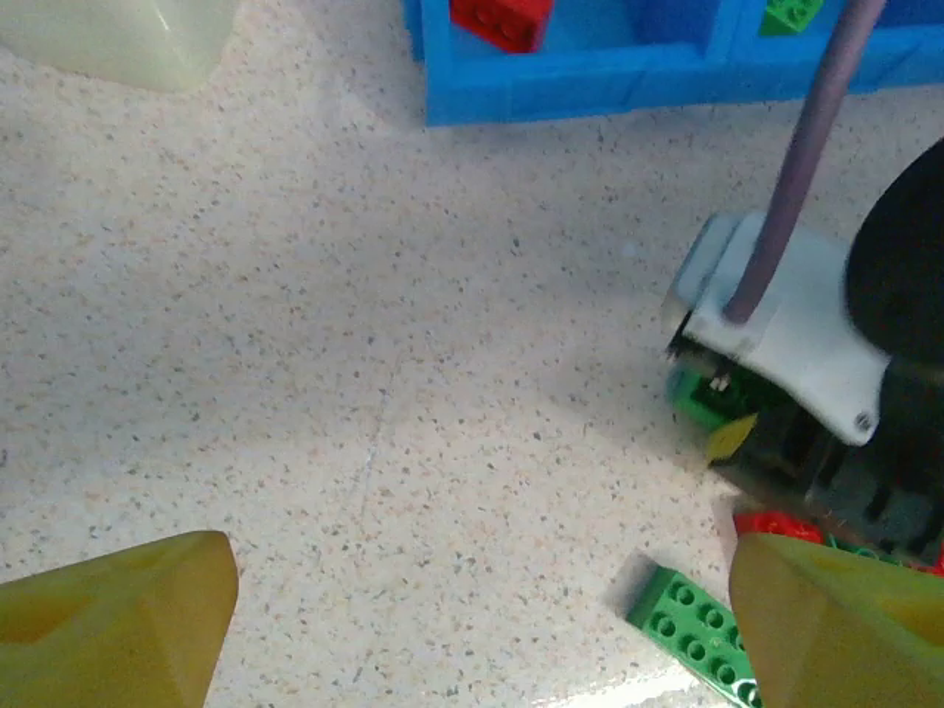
If this photo were flipped top to bottom, would the green plastic brick at pixel (673, 612) appear to the left or right of the red rectangular plastic brick at pixel (512, 25)? right
Camera's view: is leftward or rightward the way to push the red rectangular plastic brick at pixel (512, 25) so it ends up touching the green plastic brick at pixel (673, 612)? rightward
Sorting by position in the frame with the highest in the image listed first, which of the red rectangular plastic brick at pixel (512, 25) or the green plastic brick at pixel (673, 612) comes first? the red rectangular plastic brick
